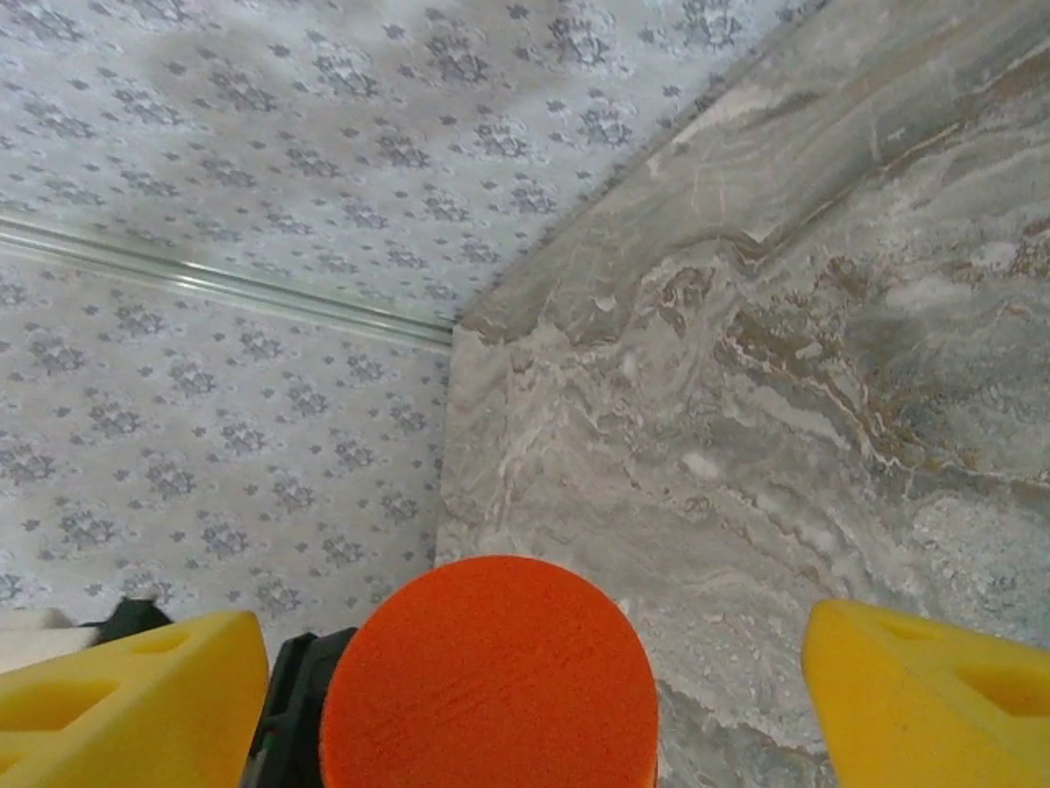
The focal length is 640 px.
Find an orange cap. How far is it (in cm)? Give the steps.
Position in the image: (497, 673)
Endpoints: (335, 672), (650, 672)
Span in the image = 650 − 335 = 315 px
Actual span ≈ 4.7 cm
Distance = focal length × actual span / span in the image = 640 × 4.7 / 315 = 9.5 cm
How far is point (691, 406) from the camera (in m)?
0.414
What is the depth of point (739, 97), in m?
0.427
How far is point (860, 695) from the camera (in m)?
0.080
